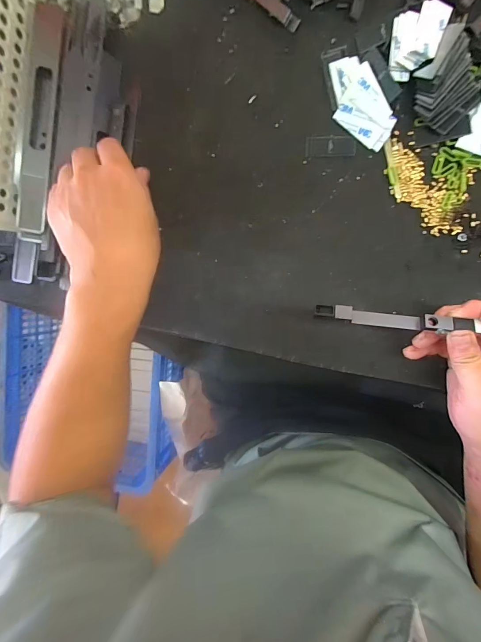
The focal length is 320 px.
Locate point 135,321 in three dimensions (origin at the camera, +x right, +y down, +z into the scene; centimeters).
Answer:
(-8.8, 0.0, 28.4)

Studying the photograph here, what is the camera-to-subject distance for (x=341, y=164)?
0.31m

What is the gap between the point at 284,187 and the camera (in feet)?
1.08

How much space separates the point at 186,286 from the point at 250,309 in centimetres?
7.6

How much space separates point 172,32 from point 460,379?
17.68 inches

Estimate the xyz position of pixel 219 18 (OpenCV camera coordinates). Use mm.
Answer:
(-21, -316, 327)

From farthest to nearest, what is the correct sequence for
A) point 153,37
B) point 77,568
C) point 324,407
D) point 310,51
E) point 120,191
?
point 324,407 → point 153,37 → point 310,51 → point 120,191 → point 77,568

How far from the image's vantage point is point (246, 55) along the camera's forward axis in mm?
326

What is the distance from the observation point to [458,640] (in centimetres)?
21.8

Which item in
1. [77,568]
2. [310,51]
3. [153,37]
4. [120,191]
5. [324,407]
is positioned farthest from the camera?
[324,407]

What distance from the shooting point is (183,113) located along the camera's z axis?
34.7cm

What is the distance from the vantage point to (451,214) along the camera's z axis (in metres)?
0.29

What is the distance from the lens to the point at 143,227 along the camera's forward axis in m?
0.27

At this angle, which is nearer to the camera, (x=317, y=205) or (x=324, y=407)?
(x=317, y=205)

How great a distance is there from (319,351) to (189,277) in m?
0.16

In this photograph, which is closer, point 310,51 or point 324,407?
point 310,51

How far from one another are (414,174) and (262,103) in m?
0.17

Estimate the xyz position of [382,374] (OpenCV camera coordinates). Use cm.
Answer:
(14.9, 5.5, 31.6)

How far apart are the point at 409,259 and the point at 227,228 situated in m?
0.19

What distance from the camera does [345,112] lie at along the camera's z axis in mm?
303

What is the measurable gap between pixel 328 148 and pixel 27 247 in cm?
34.4

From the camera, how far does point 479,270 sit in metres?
0.29

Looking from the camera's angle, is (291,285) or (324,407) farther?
(324,407)
